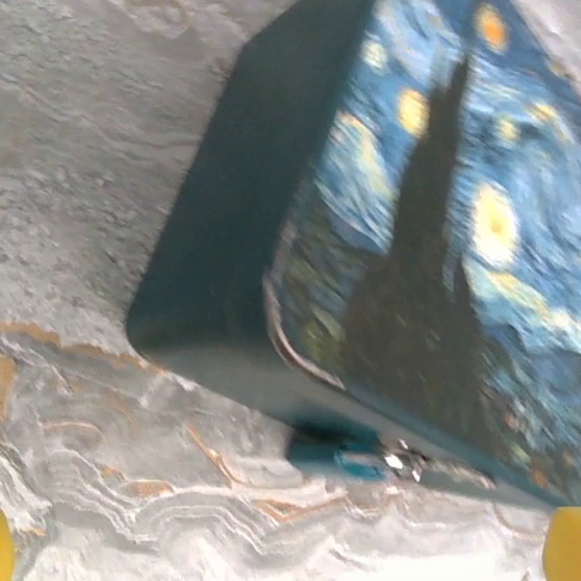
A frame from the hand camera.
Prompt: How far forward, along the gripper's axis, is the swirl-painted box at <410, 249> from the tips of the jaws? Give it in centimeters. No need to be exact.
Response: 5cm

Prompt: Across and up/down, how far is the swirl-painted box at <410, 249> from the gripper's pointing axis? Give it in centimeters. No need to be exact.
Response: Right: 3cm, then up: 3cm

